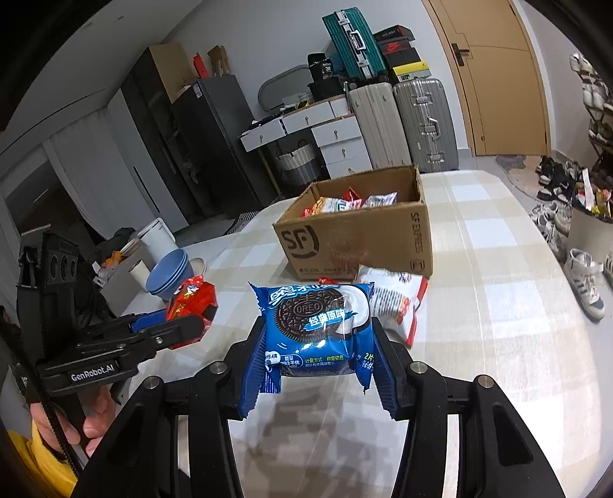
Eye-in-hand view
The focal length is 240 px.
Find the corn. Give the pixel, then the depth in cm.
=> This photo doesn't show any corn.
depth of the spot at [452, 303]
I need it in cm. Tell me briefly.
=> Close to 23.4 cm.
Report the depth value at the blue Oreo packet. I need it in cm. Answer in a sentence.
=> It's roughly 10.5 cm from the lens.
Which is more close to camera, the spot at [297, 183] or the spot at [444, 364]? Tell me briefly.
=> The spot at [444, 364].
